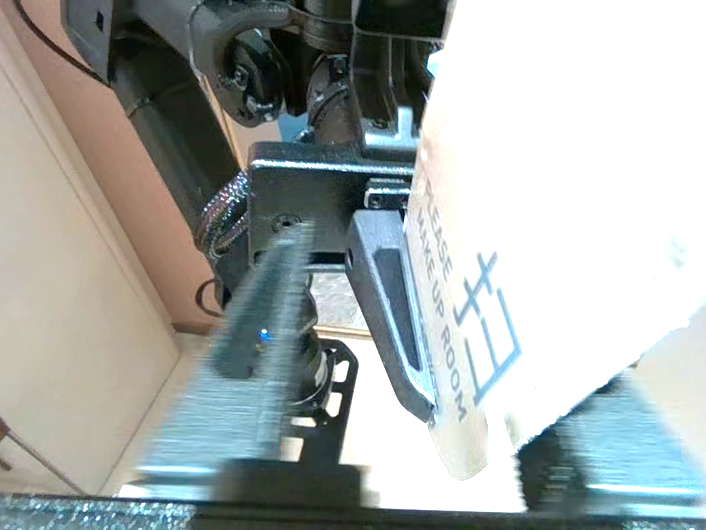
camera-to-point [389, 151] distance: 0.189 meters
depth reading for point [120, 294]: 1.112 meters
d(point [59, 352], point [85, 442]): 0.226 meters
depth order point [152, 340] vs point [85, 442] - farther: Point [152, 340]
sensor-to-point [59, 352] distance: 0.969 meters
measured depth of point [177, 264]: 1.183 meters
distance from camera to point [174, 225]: 1.076 meters
